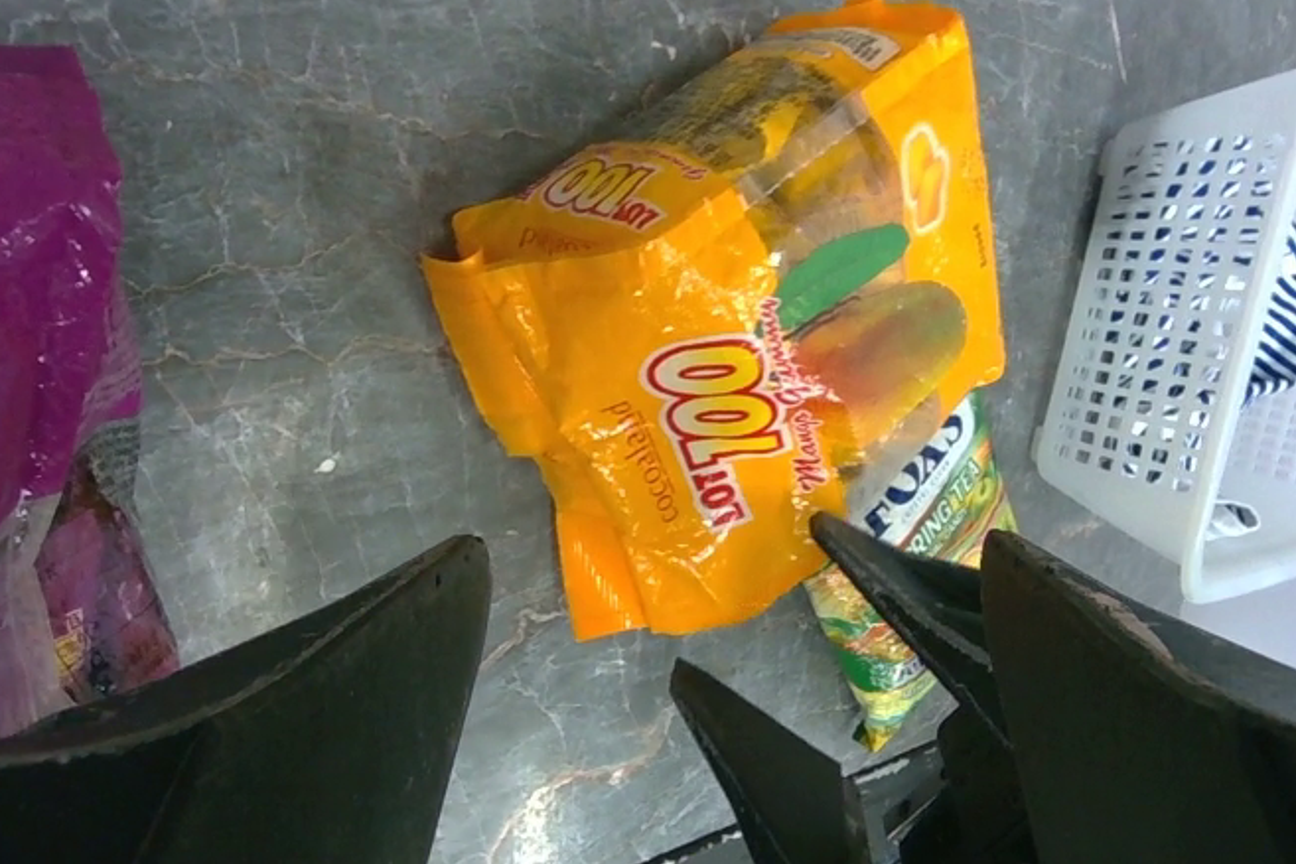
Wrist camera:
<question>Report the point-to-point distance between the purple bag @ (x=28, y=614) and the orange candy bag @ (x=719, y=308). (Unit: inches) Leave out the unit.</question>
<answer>5.3</answer>
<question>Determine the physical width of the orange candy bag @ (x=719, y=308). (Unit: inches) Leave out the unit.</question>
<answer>6.3</answer>
